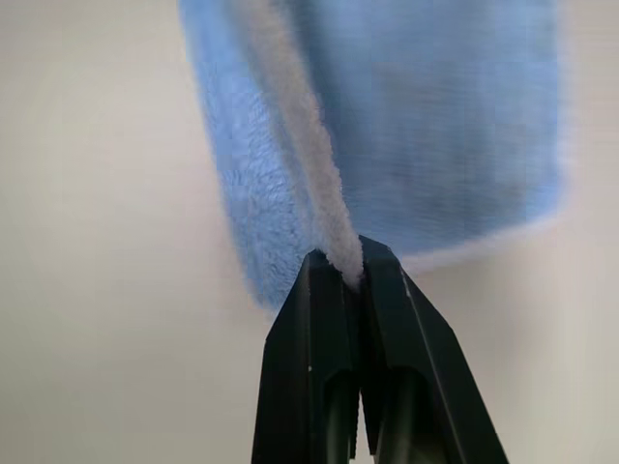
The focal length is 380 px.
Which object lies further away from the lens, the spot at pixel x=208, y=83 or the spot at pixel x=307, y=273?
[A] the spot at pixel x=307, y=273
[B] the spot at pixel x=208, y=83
[B] the spot at pixel x=208, y=83
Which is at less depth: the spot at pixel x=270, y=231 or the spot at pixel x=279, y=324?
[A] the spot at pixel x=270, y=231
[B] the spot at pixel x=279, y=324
[B] the spot at pixel x=279, y=324
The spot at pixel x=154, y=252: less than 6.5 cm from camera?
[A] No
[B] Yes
[A] No
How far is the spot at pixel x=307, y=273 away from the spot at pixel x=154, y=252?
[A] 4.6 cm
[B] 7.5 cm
[B] 7.5 cm
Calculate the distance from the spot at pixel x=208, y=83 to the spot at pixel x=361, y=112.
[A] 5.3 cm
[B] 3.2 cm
[A] 5.3 cm
